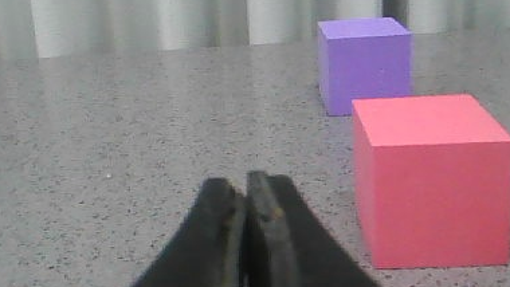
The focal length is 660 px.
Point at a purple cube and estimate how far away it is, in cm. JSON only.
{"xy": [364, 52], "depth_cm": 47.8}
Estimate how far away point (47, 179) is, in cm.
41.5
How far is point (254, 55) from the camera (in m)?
0.667
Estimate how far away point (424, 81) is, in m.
0.555
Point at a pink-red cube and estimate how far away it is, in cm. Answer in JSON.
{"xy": [432, 154], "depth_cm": 28.0}
